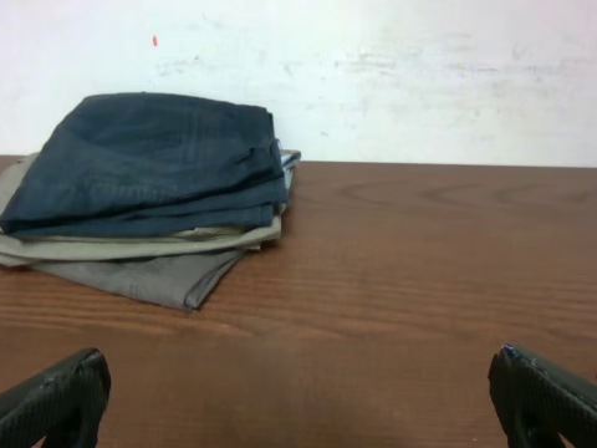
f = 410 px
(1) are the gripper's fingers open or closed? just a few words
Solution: wide open
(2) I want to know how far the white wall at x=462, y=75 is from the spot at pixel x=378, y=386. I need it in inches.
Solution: About 16.9 in.
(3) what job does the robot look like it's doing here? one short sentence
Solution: it looks like it's folding and stacking clothes or cloths on a table.
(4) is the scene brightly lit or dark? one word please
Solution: bright
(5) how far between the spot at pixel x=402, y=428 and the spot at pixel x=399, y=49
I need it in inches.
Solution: About 17.4 in.
